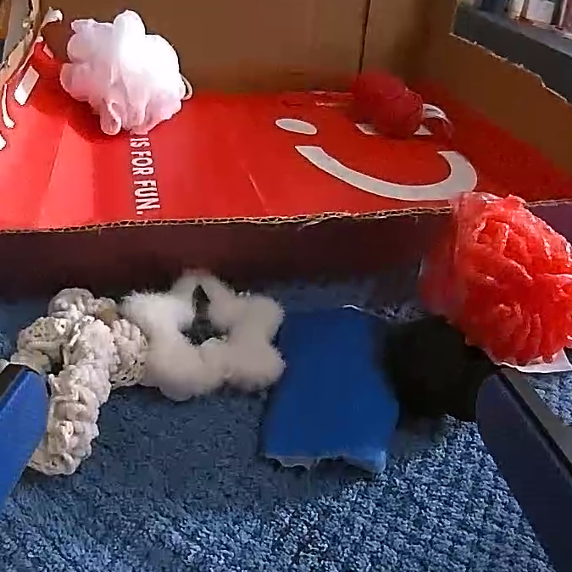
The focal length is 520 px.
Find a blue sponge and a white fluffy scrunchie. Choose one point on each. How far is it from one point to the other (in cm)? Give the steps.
Blue sponge: at (331, 406), depth ≈ 16.6 cm
White fluffy scrunchie: at (91, 352), depth ≈ 15.5 cm
Difference across the image ≈ 7.9 cm
Depth difference = 16.6 − 15.5 = 1.1 cm
Distance = √(difference across the image² + depth difference²) = √(7.9² + 1.1²) = 8.0 cm
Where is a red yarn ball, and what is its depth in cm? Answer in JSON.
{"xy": [501, 275], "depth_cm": 16.4}
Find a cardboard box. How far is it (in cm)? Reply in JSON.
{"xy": [256, 12], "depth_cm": 40.9}
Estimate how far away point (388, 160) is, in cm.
35.5
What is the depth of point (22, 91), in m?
0.304
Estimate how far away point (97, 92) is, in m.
0.321
